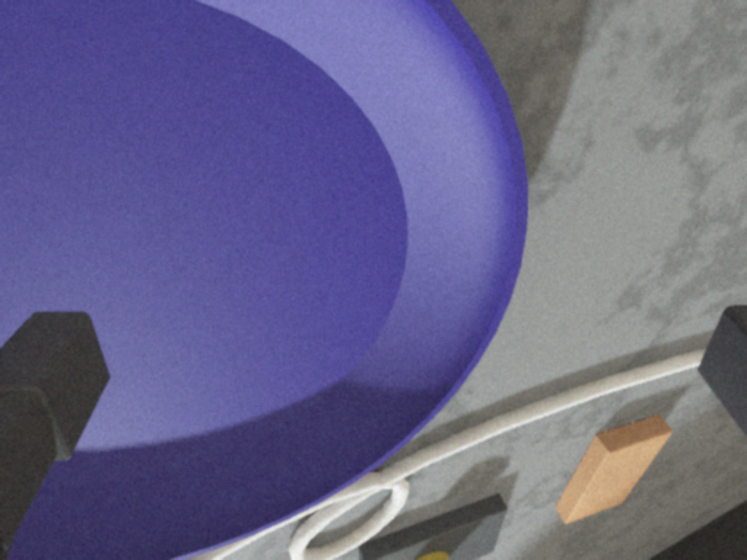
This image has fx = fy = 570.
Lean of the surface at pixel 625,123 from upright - 90 degrees
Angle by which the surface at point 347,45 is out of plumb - 59 degrees
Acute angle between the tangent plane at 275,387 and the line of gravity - 90 degrees
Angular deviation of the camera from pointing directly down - 46 degrees
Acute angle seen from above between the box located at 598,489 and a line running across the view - 86 degrees
